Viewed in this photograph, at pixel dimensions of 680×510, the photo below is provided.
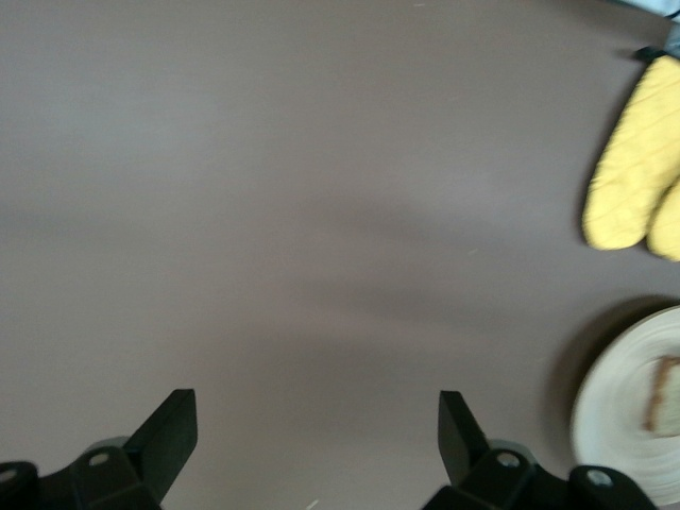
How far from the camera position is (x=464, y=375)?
0.542m

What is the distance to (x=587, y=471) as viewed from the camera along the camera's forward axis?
0.100 m

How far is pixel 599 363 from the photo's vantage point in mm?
540

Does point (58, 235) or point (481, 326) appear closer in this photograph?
point (58, 235)

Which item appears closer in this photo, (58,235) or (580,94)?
(58,235)

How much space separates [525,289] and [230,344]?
37.6cm

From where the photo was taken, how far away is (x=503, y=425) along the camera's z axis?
56.9cm

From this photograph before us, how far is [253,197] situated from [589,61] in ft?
1.380

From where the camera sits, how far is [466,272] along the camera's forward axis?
20.12 inches

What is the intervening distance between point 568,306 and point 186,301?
1.590ft

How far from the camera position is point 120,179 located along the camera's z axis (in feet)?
1.399

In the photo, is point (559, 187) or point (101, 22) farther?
point (559, 187)

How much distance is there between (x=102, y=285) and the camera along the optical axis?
446mm

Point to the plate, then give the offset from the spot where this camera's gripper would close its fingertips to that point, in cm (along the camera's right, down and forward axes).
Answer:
(616, 403), offset (40.7, 14.6, 42.8)

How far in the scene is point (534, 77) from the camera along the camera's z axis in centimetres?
47.2

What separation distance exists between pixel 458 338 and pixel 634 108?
0.344 metres

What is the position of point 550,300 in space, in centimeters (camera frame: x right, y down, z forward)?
(27.3, 5.3, 53.9)

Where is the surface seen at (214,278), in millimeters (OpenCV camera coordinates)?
(-145, 22, 463)
